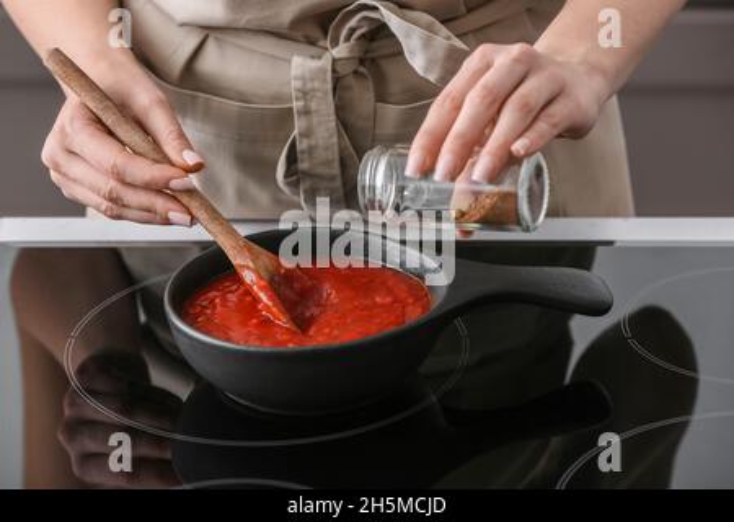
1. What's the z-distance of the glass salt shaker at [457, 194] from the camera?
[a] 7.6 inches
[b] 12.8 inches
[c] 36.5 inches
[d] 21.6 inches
[c] 36.5 inches
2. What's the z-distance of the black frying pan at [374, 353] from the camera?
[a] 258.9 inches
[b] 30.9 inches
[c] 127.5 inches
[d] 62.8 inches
[b] 30.9 inches
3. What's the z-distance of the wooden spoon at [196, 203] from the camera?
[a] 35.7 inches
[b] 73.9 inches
[a] 35.7 inches
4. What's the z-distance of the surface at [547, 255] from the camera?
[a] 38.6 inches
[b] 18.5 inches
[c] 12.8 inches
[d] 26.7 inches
[a] 38.6 inches
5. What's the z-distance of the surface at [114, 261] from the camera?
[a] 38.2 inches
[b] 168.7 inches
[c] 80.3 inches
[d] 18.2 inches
[a] 38.2 inches
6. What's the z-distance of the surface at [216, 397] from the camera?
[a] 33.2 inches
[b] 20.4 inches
[a] 33.2 inches
